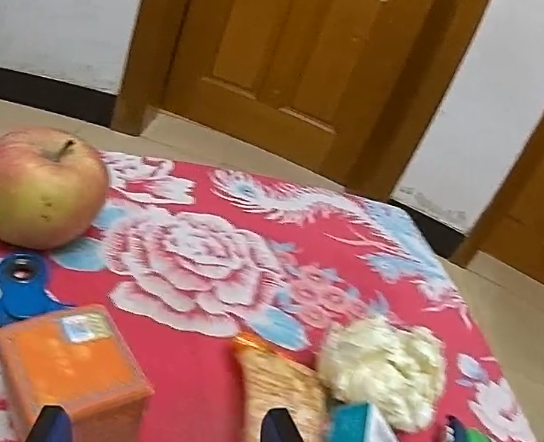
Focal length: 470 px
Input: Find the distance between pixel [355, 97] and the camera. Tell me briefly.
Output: 65.4 inches.
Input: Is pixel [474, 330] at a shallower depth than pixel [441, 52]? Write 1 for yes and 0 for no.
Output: 1
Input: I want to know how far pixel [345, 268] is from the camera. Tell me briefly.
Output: It's about 13.5 inches away.
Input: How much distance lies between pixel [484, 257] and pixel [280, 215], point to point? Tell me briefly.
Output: 71.0 inches
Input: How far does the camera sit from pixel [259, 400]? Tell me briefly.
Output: 7.6 inches.
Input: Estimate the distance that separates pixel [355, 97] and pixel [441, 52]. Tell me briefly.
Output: Roughly 16.2 inches in a straight line.
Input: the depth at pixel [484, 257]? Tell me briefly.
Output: Looks like 74.8 inches.
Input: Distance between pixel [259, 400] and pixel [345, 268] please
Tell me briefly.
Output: They're about 6.6 inches apart.
